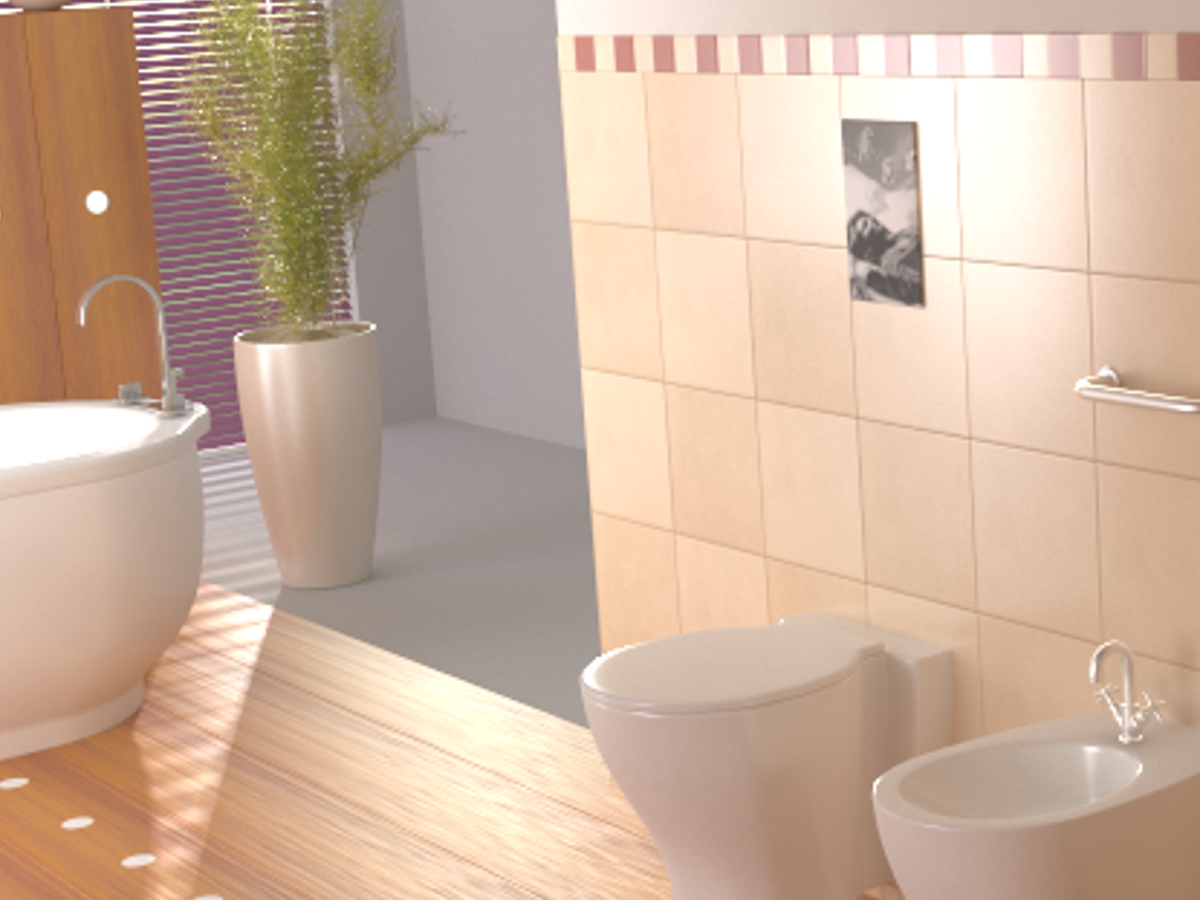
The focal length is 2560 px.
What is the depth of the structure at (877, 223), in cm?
388.3
